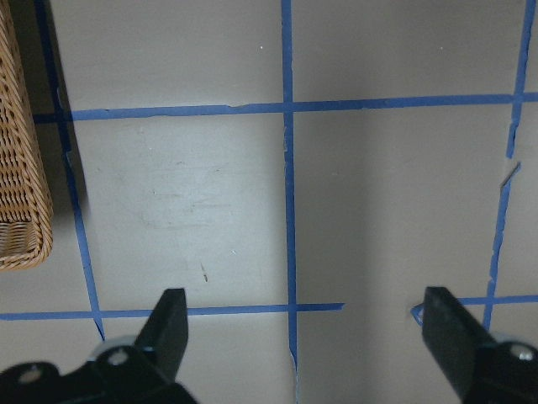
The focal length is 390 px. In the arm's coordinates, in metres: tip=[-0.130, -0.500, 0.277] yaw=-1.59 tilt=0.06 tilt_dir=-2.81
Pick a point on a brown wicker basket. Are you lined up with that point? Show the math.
Brown wicker basket: pixel (25, 195)
Spot straight below the gripper: (286, 168)
Gap right in the image ≈ -0.276 m
Gap up in the image ≈ -0.020 m
Image right, in the arm's axes = (cos(yaw), sin(yaw)) = (cos(-1.59), sin(-1.59)) = (-0.019, -1.000)
Image up, in the arm's axes = (-sin(yaw), cos(yaw)) = (1.000, -0.019)
Move = gap right × image right + gap up × image up = -0.276 × (-0.019, -1.000) + (-0.020) × (1.000, -0.019) = (-0.015, 0.276) m
Goal = tip + move = (-0.130, -0.500) + (-0.015, 0.276) = (-0.145, -0.224) m
Distance to move = √((-0.015)² + 0.276²) = 0.276 m
Lined up (within 0.02 m)? 0.276 ≥ 0.02, so no
